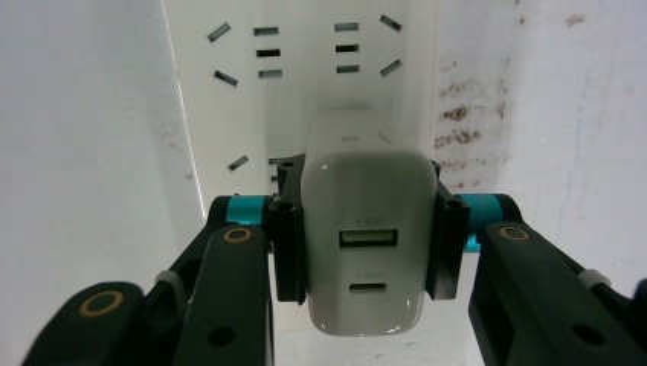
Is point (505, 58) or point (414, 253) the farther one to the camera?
point (505, 58)

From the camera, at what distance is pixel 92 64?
0.127 metres

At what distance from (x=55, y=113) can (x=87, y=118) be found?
0.012 meters

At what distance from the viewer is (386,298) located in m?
0.087

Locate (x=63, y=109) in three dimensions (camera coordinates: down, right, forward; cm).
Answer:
(-2.9, -10.4, 13.1)

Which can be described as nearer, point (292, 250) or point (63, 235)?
point (292, 250)

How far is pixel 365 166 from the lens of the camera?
7.5cm

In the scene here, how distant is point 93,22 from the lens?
122mm

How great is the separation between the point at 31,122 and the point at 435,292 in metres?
0.162

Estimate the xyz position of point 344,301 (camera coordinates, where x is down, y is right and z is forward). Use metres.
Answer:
(0.031, 0.006, 0.087)

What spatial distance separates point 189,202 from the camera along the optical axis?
149mm

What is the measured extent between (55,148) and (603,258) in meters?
0.274

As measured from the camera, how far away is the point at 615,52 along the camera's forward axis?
0.143 metres

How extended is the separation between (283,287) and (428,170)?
0.047m

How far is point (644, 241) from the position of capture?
17.9 cm

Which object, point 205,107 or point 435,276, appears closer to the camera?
point 435,276

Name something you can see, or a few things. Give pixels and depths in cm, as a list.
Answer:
- white charger [366,235]: 8.3 cm

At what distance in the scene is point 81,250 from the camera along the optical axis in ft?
0.499
